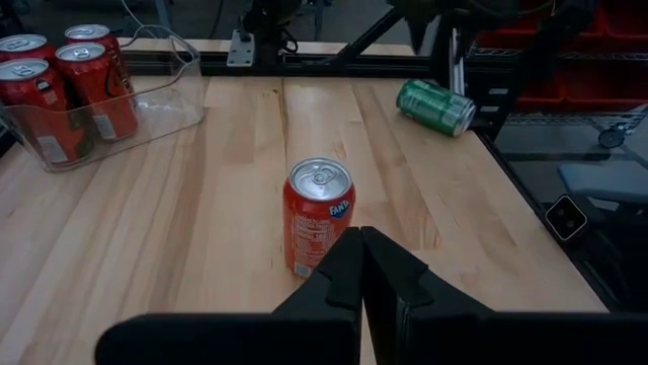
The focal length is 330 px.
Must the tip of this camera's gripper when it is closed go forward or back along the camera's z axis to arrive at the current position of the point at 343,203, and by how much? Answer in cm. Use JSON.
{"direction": "forward", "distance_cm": 15.3}

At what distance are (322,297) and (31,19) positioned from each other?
12.887ft

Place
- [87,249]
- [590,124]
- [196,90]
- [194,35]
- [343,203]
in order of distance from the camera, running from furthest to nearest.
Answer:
1. [194,35]
2. [590,124]
3. [196,90]
4. [87,249]
5. [343,203]

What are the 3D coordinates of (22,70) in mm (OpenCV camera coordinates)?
(-349, -132, 374)

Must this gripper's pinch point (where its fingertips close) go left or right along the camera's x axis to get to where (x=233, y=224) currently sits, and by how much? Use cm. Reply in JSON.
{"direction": "left", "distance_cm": 12.2}

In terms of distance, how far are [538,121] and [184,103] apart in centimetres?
220.1

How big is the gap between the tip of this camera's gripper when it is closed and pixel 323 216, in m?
0.154

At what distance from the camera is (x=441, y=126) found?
554 mm

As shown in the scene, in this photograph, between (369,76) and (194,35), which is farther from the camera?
(194,35)

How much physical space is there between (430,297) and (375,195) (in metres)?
0.391

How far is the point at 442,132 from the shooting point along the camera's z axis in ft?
1.845

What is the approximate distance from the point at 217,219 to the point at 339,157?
202mm

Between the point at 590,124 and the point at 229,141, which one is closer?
the point at 229,141

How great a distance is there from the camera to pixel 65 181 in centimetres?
42.6

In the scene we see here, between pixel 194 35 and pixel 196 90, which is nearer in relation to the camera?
pixel 196 90

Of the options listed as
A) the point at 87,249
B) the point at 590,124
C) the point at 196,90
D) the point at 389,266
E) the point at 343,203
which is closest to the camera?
the point at 389,266

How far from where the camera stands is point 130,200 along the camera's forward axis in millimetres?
411

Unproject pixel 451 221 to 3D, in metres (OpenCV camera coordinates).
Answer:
(0.162, 0.047, 0.426)

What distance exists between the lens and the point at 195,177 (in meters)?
0.448

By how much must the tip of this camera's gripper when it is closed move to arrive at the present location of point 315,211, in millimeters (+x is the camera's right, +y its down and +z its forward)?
(-19, 1, 152)

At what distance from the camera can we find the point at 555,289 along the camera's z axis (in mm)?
364

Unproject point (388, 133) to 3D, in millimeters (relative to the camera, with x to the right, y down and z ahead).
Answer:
(105, -89, 559)

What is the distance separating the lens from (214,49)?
2.417 feet

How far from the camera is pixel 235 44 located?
71.5 cm

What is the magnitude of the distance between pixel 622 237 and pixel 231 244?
1.511 ft

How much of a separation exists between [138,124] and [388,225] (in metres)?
0.380

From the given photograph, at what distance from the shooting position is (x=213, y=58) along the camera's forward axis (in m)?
0.684
